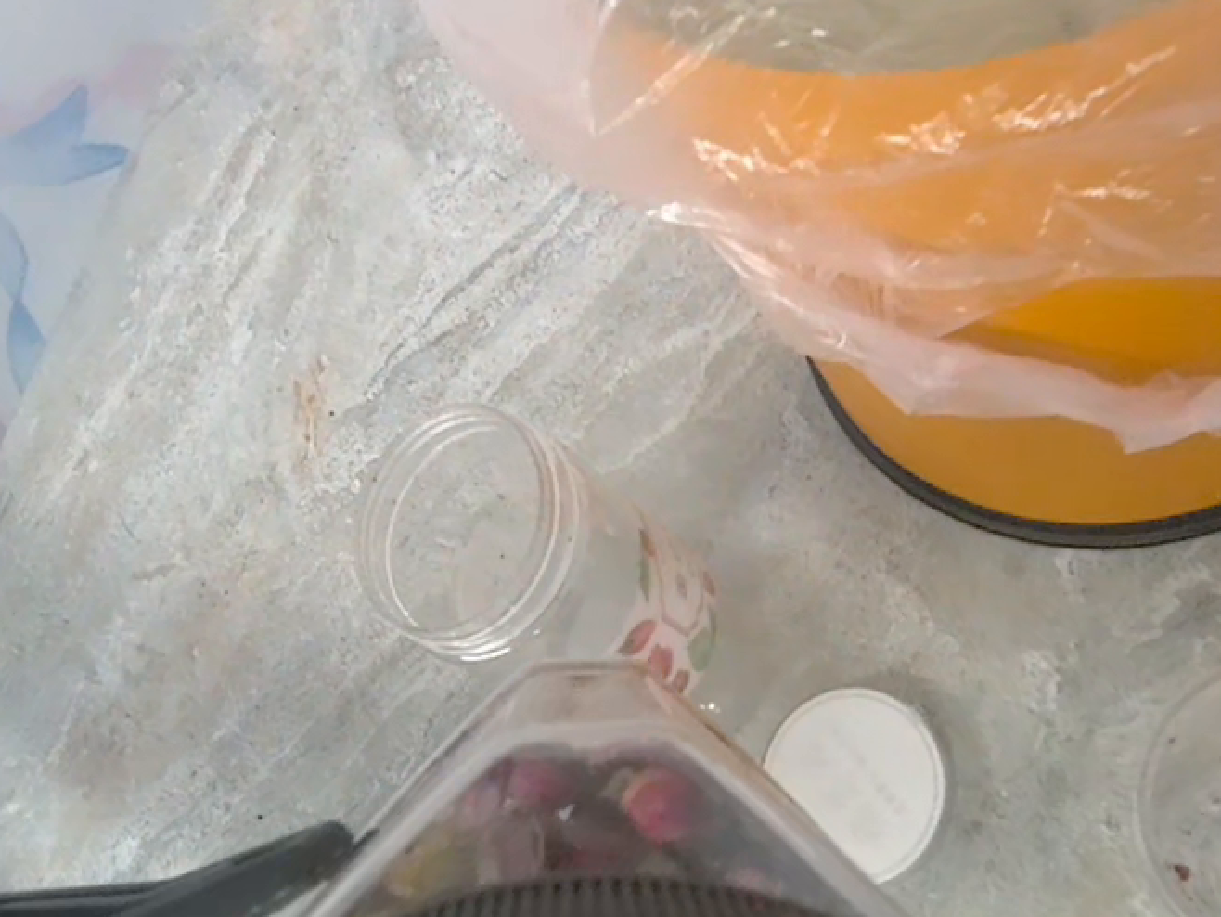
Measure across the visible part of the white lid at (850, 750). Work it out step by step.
Real span: about 6.3 cm
Edge pixels: (805, 702), (931, 836)
Span in pixels = sqrt((931 - 805)^2 + (836 - 702)^2) = 184 px
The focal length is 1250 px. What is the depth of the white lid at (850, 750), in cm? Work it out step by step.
Distance = focal length * real span / span in pixels = 1250 * 6.3 / 184 = 42.8 cm
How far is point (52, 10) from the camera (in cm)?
67.1
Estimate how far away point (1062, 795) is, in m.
0.410
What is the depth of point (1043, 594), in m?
0.426
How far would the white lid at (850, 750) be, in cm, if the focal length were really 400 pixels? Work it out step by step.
Distance = focal length * real span / span in pixels = 400 * 6.3 / 184 = 13.7 cm
